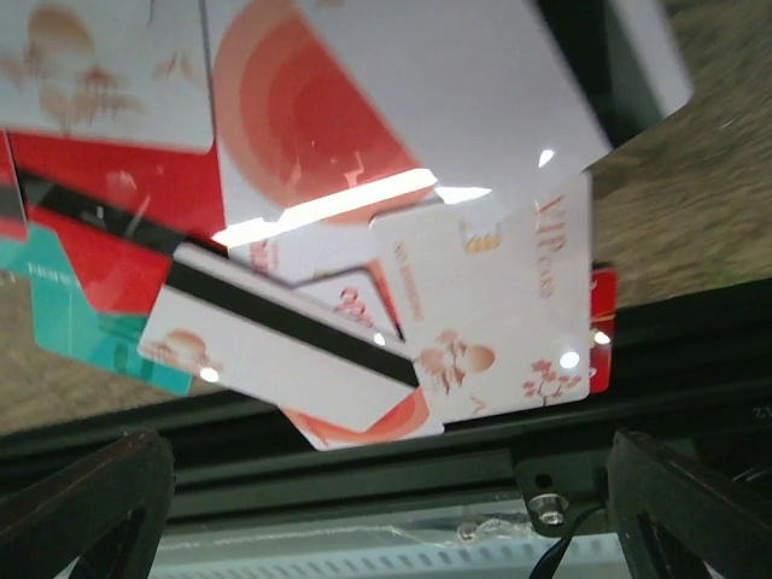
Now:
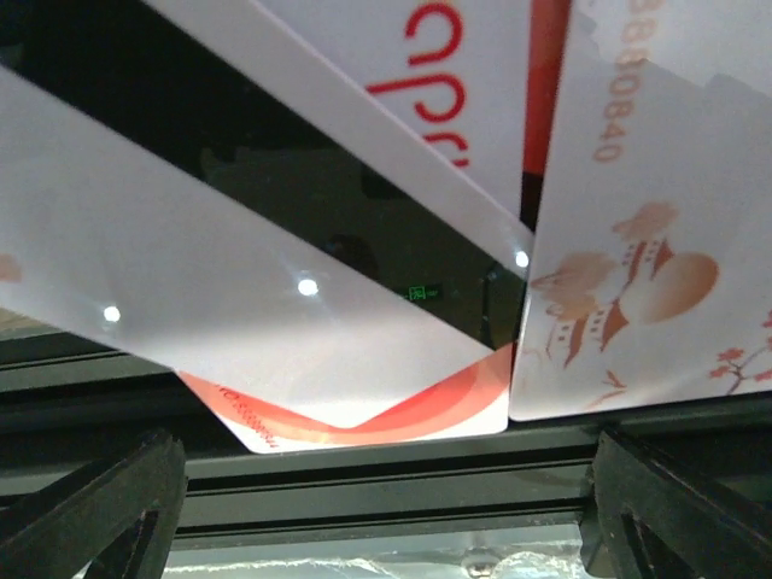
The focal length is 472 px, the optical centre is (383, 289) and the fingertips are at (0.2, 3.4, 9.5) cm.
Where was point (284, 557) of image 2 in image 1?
[344, 525]
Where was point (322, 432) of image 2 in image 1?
[351, 435]
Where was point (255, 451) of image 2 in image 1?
[318, 449]
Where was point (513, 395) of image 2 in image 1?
[432, 410]
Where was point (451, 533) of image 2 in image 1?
[449, 506]
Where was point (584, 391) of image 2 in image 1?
[465, 406]
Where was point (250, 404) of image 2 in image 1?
[311, 422]
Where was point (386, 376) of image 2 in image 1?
[371, 403]
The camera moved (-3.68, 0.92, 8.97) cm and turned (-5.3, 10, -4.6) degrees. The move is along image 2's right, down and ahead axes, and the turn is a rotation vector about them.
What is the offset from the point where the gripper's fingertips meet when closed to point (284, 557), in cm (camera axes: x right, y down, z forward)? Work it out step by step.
Same point in image 1: (344, 525)
Lens distortion: small
Corrected for the turn = (344, 525) rotated by (5.3, -10, 4.6) degrees = (245, 472)
Parallax in y = 472 - 557 = -85 px
Pixels from centre = 472 - 289 = 183 px
Depth = (focal length * move down - pixels from centre * move ahead) / parallax = (472 * 0.92 - 183 * 8.97) / (-85) = (434.24 - 1641.51) / (-85) = -1207.27 / (-85) = 14.2 cm
Right of the camera = (x - centre x) * depth / focal length = (284 - 383) * 14.2 / 472 = -3.0 cm
Down from the camera = (y - centre y) * depth / focal length = (557 - 289) * 14.2 / 472 = 8.1 cm
From the fingertips = (right, down, depth) - fingertips = (-3.0, 8.1, 14.2) - (0.2, 3.4, 9.5) = (-3.2, 4.7, 4.7) cm
Would closing now pinch that exact spot? no
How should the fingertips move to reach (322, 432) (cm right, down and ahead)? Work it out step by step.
Same point in image 1: (351, 435)
Lens distortion: small
Corrected for the turn = (351, 435) rotated by (5.3, -10, 4.6) degrees = (258, 385)
Parallax in x = 258 - 322 = -64 px
Pixels from centre = 258 - 383 = -125 px
Depth = (focal length * move right - pixels from centre * move ahead) / parallax = (472 * (-3.68) - (-125) * 8.97) / (-64) = (-1736.96 - (-1121.25)) / (-64) = -615.71 / (-64) = 9.6 cm
Right of the camera = (x - centre x) * depth / focal length = (322 - 383) * 9.6 / 472 = -1.2 cm
Down from the camera = (y - centre y) * depth / focal length = (432 - 289) * 9.6 / 472 = 2.9 cm
From the fingertips = (right, down, depth) - fingertips = (-1.2, 2.9, 9.6) - (0.2, 3.4, 9.5) = (-1.4, -0.5, 0.1) cm
Would closing now pinch that exact spot? yes
